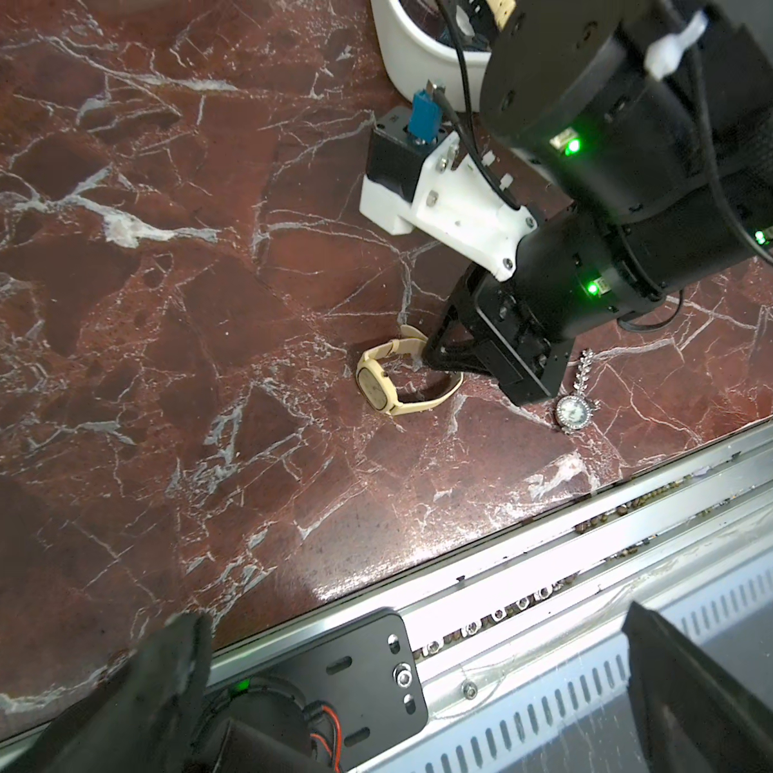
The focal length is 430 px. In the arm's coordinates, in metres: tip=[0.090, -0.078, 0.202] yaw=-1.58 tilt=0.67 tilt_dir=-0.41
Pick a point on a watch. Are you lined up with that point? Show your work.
Watch: at (387, 382)
Where the gripper would land if lowered vertically: (328, 512)
Offset right in the image ≈ 0.035 m
Offset up in the image ≈ 0.079 m
Image right, in the arm's axes = (cos(yaw), sin(yaw)) = (cos(-1.58), sin(-1.58)) = (-0.009, -1.000)
Image up, in the arm's axes = (-sin(yaw), cos(yaw)) = (1.000, -0.009)
Move = offset right * image right + offset up * image up = 0.035 * (-0.009, -1.000) + 0.079 * (1.000, -0.009) = (0.079, -0.036) m
New position = tip + move = (0.090, -0.078) + (0.079, -0.036) = (0.169, -0.114) m
Length of the move = sqrt(0.079^2 + (-0.036)^2) = 0.087 m
Lined up (within 0.02 m)? 0.087 >= 0.02, so no
